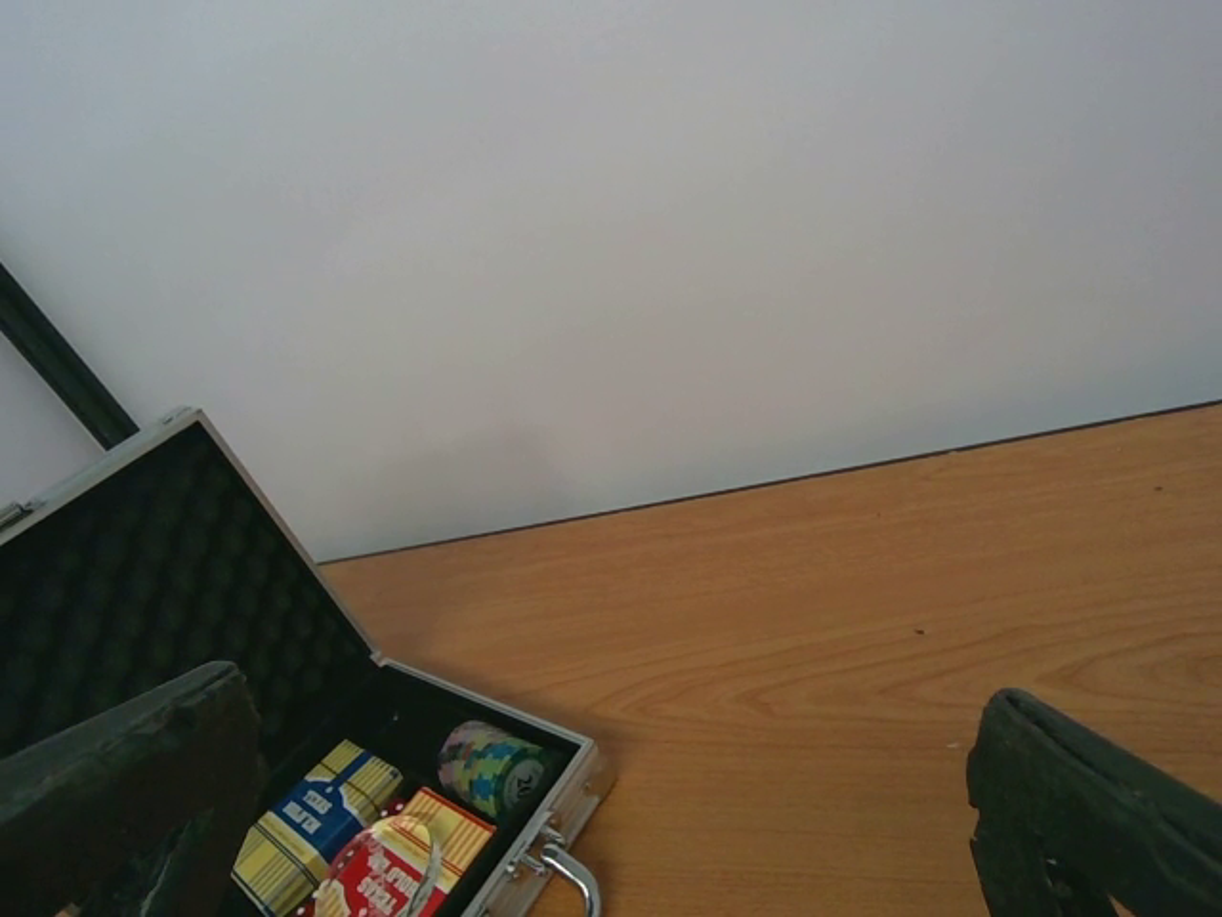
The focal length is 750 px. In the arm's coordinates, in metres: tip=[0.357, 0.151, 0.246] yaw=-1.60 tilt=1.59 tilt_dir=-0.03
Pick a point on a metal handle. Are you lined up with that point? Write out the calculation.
Metal handle: pixel (554, 854)
Where the gripper would land if lowered vertically: below the image
Error right in the image ≈ -0.123 m
Error up in the image ≈ 0.148 m
Image right, in the arm's axes = (cos(yaw), sin(yaw)) = (cos(-1.60), sin(-1.60)) = (-0.029, -1.000)
Image up, in the arm's axes = (-sin(yaw), cos(yaw)) = (1.000, -0.029)
Move = error right × image right + error up × image up = -0.123 × (-0.029, -1.000) + 0.148 × (1.000, -0.029) = (0.152, 0.119) m
New position = tip + move = (0.357, 0.151) + (0.152, 0.119) = (0.509, 0.270) m
Distance to move = √(0.152² + 0.119²) = 0.193 m
Lined up (within 0.02 m)? 0.193 ≥ 0.02, so no
